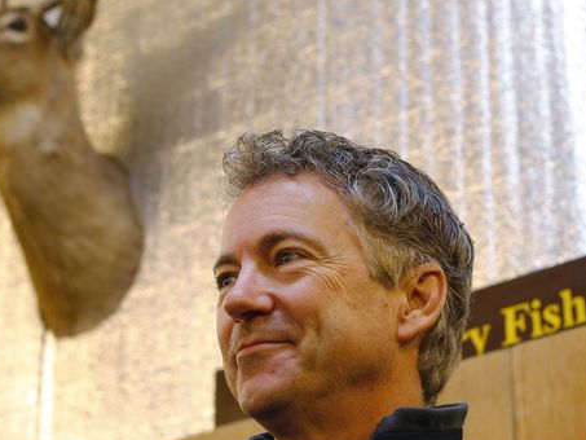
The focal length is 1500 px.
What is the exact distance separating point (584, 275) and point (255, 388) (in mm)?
1950

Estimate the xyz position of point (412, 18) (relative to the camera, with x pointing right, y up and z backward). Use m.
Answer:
(0.33, 0.56, -4.15)

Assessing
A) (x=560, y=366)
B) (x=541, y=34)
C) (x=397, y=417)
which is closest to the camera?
(x=397, y=417)

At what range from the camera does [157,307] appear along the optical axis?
14.6 ft

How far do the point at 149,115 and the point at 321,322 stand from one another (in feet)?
11.2

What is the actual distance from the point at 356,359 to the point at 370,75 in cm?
282

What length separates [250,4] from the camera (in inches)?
182

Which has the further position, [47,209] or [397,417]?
[47,209]

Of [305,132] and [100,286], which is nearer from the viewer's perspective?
[305,132]

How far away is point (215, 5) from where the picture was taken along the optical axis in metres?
4.72

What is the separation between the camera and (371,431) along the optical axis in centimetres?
143

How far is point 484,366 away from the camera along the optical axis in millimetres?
2891

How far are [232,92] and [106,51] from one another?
0.67m

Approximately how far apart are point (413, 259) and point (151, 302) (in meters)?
3.01

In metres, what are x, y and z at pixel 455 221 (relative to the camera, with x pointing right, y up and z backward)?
(0.17, 0.00, -1.60)

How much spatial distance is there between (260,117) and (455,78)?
0.69m

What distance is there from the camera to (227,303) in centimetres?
146

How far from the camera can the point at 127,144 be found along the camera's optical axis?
15.7 feet

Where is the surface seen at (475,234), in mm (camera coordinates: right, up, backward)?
(456, -37, -3772)

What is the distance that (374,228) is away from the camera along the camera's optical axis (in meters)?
1.51

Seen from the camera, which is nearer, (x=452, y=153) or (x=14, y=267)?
(x=452, y=153)

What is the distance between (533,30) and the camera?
12.6 ft

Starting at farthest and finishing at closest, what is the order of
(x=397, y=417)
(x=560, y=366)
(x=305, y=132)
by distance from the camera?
(x=560, y=366) → (x=305, y=132) → (x=397, y=417)
